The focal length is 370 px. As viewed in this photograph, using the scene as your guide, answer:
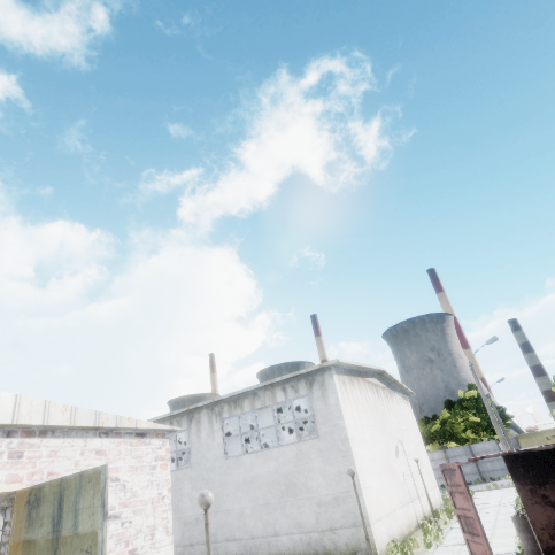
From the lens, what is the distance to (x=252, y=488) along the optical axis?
57.9 feet

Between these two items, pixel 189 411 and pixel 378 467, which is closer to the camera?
pixel 378 467

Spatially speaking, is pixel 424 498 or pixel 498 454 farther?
pixel 424 498

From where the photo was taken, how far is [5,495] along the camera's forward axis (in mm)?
10047

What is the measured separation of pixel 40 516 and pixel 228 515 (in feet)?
49.7

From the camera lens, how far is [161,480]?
844cm

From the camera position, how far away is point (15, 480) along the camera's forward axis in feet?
19.6

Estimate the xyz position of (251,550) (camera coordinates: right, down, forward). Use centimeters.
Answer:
(-126, 1294, 1658)

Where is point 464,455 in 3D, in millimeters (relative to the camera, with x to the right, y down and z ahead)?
(20947, 20355, 41250)

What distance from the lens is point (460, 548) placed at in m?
14.3

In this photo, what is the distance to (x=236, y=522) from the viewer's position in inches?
686

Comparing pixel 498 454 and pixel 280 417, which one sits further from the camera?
pixel 280 417

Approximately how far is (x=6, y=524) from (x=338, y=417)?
1346cm

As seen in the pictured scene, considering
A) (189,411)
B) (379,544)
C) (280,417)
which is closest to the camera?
(379,544)

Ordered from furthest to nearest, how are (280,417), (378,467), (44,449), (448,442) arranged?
(448,442), (280,417), (378,467), (44,449)

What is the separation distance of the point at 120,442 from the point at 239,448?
32013 mm

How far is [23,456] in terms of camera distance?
6219 mm

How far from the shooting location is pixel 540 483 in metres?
9.63

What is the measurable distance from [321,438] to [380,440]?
506 centimetres

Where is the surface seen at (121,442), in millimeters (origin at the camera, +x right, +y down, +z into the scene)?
(-3519, 3781, 7949)

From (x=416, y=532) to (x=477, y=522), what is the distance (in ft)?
40.2

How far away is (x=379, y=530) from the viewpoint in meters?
15.2

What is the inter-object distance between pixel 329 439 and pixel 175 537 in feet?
34.0
